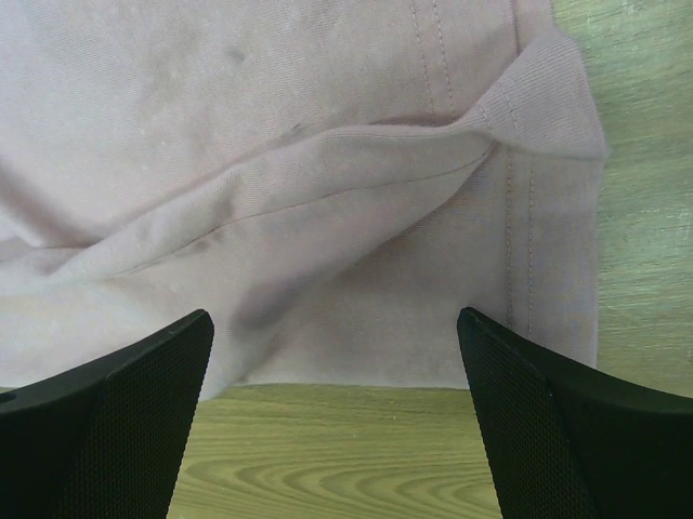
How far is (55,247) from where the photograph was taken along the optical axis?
20.8 cm

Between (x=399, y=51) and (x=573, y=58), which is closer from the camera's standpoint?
(x=573, y=58)

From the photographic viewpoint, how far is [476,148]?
0.415 ft

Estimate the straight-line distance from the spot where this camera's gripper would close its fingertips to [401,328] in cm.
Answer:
3.1

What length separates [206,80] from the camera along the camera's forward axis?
15.2cm

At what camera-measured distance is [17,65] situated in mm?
175

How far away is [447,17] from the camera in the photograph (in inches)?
4.78

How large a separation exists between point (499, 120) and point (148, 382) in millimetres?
114

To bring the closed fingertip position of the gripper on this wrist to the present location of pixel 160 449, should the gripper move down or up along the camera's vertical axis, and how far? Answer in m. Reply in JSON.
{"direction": "down", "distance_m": 0.028}

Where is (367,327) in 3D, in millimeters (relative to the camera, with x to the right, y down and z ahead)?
(7, 26, 168)

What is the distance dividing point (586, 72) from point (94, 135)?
0.18m

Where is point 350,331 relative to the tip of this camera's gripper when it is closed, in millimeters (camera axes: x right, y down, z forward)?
(6, 8, 23)

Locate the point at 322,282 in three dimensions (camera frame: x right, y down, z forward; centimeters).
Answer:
(-1.1, 0.8, 16.5)

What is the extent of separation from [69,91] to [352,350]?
15.7cm

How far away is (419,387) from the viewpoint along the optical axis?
0.563ft

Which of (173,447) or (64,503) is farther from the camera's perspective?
(173,447)

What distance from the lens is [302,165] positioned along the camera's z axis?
0.465 ft

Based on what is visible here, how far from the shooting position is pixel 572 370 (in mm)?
89

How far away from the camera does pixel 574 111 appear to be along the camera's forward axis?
0.370 ft

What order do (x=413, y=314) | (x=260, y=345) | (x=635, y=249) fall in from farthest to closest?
(x=260, y=345) → (x=413, y=314) → (x=635, y=249)

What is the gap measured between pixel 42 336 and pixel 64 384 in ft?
0.64

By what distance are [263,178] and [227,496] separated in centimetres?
19.1

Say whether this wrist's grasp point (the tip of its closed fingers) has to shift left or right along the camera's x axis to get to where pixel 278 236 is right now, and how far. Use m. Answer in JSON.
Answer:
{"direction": "left", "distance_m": 0.020}

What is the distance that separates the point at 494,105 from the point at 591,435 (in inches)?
3.39

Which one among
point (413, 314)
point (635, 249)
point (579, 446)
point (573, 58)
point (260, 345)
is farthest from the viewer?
point (260, 345)

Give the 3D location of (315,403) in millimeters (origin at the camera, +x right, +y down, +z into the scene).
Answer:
(-15, 64, 192)
